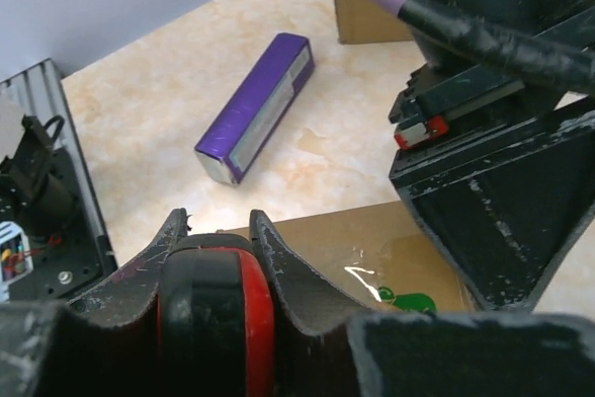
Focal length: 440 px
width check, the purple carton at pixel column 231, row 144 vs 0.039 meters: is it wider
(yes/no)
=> yes
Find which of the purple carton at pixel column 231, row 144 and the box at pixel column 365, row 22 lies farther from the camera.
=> I think the box.
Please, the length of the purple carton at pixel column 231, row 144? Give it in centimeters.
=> Roughly 19.3 centimeters at its longest.
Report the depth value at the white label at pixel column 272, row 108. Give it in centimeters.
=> Maybe 48.4 centimeters.
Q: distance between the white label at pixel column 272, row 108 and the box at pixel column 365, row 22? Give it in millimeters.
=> About 158 millimeters, straight-line.
